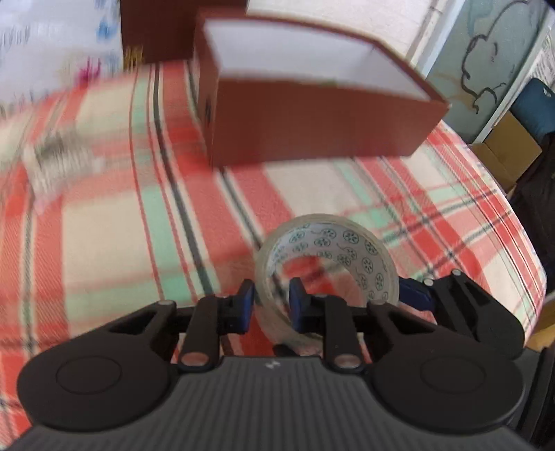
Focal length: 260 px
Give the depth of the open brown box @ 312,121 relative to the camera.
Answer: About 21 cm.
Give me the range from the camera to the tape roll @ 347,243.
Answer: About 17 cm.
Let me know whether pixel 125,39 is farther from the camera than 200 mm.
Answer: Yes.
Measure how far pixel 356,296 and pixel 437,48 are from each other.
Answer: About 73 cm.
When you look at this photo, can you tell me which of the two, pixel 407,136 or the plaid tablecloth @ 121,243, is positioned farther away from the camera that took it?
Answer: Pixel 407,136.
